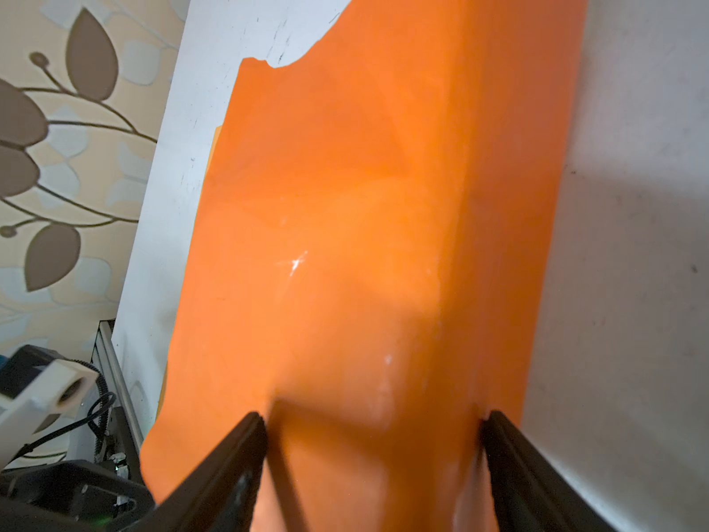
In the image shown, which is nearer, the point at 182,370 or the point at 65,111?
the point at 182,370

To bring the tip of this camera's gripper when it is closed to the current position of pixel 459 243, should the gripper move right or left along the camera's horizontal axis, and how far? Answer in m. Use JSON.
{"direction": "right", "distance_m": 0.019}

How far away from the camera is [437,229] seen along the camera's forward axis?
0.221 feet

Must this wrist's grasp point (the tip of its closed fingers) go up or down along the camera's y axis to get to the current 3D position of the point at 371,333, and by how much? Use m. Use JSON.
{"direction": "up", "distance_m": 0.032}

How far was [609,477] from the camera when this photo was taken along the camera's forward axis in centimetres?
9.4

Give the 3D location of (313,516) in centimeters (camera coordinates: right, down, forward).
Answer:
(-1.1, 6.4, 8.4)

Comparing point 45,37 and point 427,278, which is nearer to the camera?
point 427,278

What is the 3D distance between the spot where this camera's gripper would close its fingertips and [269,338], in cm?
4.3

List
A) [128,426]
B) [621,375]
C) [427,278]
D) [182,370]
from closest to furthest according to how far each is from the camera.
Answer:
[427,278]
[621,375]
[182,370]
[128,426]

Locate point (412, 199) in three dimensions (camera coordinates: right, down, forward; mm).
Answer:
(14, -15, 69)

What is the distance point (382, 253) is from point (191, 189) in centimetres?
36.8

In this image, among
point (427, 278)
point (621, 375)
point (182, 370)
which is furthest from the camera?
point (182, 370)

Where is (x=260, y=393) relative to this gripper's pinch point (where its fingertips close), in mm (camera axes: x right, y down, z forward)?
(-36, -9, 6)

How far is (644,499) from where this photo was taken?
0.089 metres

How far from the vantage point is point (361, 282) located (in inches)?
3.15

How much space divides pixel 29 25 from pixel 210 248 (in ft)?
1.799

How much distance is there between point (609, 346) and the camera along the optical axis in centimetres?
9.7

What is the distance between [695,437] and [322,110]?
0.145 m

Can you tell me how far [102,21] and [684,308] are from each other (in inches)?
27.36

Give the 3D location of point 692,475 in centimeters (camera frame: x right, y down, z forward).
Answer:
(10.0, 5.8, 8.2)

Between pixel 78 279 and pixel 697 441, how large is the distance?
73.5 centimetres

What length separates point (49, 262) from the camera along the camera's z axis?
1.681ft

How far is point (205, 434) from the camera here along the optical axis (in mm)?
120

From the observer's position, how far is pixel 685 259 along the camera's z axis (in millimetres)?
86

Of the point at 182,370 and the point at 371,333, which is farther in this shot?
the point at 182,370

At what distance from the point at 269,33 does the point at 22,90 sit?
0.400m

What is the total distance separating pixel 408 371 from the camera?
71 millimetres
